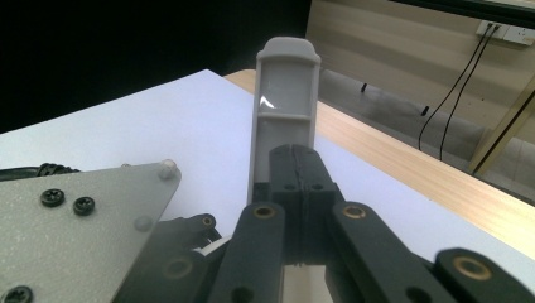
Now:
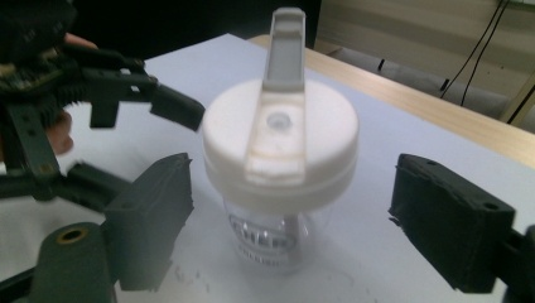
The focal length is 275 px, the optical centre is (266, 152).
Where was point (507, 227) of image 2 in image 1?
on the gripper
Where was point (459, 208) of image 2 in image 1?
on the gripper
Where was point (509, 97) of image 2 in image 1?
[487, 125]
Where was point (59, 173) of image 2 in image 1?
out of view
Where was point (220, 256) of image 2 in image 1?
out of view
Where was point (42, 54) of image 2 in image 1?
out of view
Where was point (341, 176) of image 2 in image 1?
out of view
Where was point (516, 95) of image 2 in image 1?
[496, 127]
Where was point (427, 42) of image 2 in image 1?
[411, 70]
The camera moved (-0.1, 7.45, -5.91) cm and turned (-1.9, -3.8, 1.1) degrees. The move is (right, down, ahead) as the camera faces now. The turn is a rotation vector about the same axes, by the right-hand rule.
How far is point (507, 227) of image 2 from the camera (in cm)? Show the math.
Same point in image 1: it moves with the camera, so can't triangulate
Depth by eye ~ 6.3 cm
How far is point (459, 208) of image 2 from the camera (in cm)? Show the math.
Same point in image 1: it moves with the camera, so can't triangulate
Depth by eye ~ 6.8 cm
